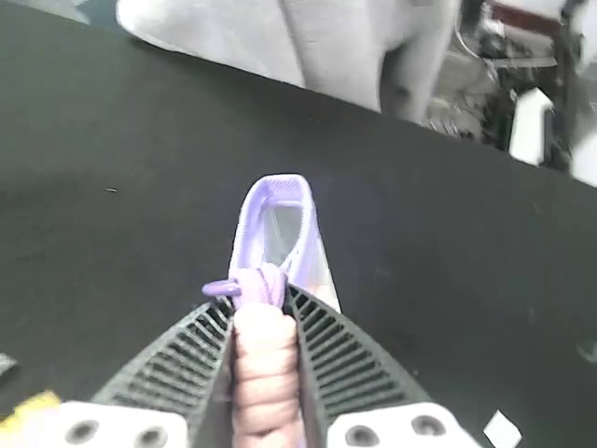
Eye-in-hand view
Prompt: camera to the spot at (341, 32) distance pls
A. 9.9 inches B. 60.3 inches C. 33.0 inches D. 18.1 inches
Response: D

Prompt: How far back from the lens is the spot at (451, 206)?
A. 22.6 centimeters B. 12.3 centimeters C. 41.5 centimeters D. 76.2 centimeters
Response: C

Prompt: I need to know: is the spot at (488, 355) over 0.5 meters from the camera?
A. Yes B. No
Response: B

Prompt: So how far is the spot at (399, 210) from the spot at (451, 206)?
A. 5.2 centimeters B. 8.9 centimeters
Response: A

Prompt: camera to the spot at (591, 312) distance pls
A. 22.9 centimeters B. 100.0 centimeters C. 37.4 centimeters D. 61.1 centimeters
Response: C

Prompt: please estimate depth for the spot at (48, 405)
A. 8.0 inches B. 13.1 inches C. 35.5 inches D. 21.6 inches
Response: B

